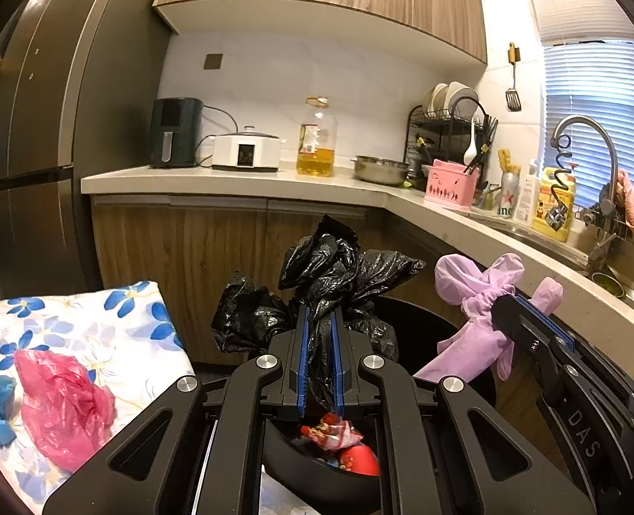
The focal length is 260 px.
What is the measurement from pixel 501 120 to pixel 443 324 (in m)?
1.091

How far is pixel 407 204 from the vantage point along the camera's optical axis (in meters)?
0.599

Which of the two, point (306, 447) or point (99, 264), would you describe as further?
point (99, 264)

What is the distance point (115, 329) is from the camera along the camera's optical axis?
0.270 meters

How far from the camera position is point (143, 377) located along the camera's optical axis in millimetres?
214

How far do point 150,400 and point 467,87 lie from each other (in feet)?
4.305

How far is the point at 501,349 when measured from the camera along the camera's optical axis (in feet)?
0.365

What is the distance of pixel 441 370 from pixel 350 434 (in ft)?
0.964

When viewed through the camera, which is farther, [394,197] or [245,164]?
[245,164]

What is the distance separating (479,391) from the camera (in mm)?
182

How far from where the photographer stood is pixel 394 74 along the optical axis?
3.540 ft

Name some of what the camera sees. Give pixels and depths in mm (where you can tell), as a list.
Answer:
- pink bag (62, 404)
- black bin (411, 318): 289 mm
- crumpled black plastic bag (323, 276): 123 mm
- purple plastic bag (475, 285): 143 mm

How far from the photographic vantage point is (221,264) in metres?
0.745

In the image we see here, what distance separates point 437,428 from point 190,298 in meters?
0.848

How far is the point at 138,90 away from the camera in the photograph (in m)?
0.733

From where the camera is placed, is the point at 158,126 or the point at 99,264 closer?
the point at 99,264

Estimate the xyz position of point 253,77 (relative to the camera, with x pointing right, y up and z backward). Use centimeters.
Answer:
(-31.0, 85.9, -99.5)

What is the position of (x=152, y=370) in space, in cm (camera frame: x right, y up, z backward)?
(-18.5, -12.9, -22.8)
